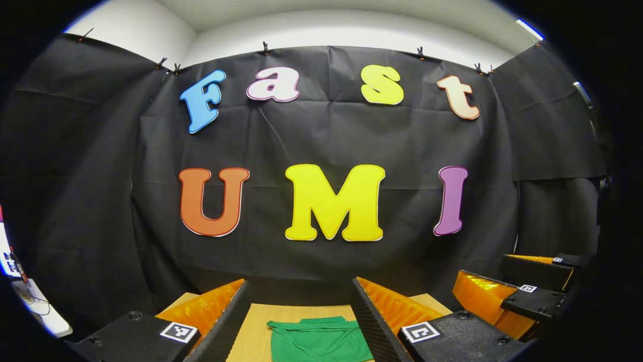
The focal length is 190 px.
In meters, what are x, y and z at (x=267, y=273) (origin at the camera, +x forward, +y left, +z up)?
(0.533, 0.171, -0.337)

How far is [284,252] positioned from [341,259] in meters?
0.185

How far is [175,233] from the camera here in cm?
50.6

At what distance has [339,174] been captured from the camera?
570mm

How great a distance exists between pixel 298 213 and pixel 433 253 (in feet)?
1.729

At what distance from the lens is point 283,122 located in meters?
0.569

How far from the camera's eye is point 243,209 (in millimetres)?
545

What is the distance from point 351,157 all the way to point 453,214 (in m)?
0.449

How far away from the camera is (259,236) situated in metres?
0.545

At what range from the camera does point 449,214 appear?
22.55 inches

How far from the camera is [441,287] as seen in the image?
0.547 metres

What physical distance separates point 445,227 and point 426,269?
0.198 m

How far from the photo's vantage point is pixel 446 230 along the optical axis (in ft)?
1.871

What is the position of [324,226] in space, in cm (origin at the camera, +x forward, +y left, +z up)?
(55.1, -1.1, -15.3)

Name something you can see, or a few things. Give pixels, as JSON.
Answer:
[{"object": "folded green shirt", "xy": [318, 349]}]
